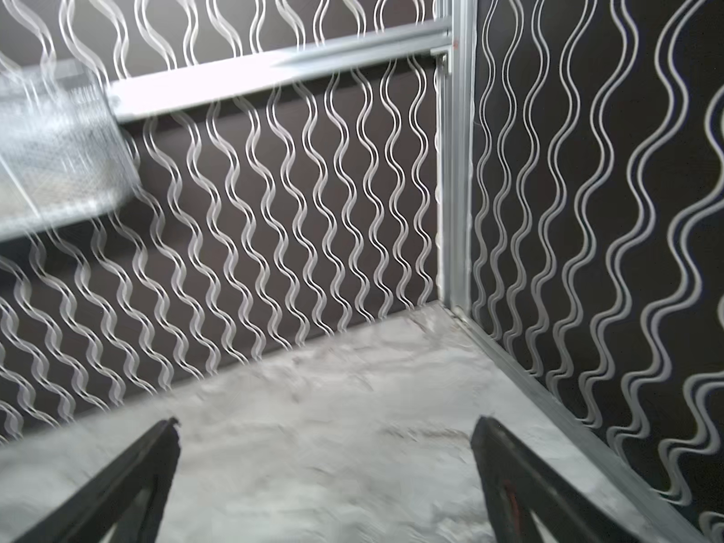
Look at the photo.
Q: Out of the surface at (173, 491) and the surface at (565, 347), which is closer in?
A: surface at (173, 491)
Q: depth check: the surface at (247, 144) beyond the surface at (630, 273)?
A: yes
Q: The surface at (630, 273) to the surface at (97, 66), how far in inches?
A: 23.9
